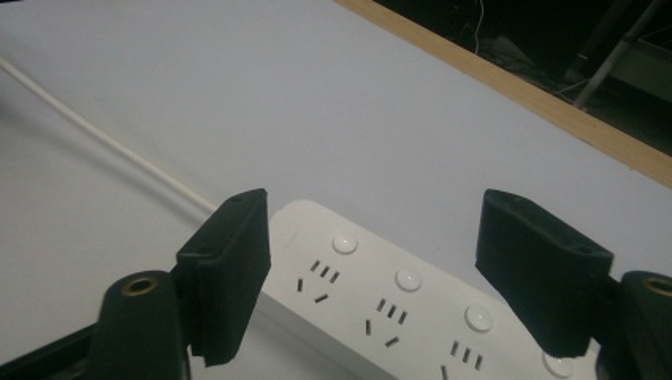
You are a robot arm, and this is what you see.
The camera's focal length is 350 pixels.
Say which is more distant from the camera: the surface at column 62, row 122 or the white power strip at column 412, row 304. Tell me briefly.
It's the surface at column 62, row 122.
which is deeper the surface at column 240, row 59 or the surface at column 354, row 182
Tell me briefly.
The surface at column 240, row 59 sits farther back.
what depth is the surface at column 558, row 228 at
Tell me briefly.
Its depth is about 7.9 cm.
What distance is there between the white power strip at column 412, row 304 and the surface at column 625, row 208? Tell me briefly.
Approximately 23.8 cm.
